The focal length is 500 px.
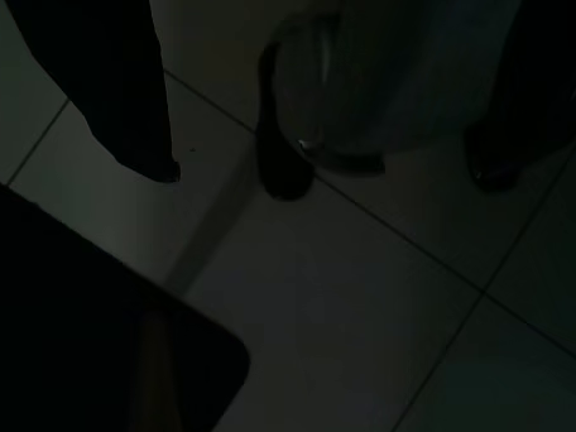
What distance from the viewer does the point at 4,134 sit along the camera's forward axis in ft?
1.985

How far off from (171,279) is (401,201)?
0.999 feet

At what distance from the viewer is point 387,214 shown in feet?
2.096

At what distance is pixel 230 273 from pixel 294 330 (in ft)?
0.357

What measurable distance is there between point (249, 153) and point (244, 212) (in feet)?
0.242

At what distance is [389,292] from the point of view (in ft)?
2.103

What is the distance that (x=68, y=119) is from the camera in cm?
61.3

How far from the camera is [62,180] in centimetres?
61.3

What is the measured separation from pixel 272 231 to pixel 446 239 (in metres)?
0.223

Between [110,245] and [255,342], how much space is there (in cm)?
21.7

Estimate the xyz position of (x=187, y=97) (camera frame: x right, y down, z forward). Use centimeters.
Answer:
(-12.3, -14.5, 62.0)

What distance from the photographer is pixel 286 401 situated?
63.6 centimetres

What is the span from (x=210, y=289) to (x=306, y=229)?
14.2cm

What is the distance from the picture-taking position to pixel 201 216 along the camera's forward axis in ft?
2.048

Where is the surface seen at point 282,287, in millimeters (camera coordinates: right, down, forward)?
(-7, 90, 632)

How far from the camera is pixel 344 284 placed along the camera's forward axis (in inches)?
25.08

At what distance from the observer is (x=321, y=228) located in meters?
0.634

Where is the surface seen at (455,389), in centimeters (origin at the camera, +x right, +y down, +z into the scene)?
(21.8, 22.7, 65.1)
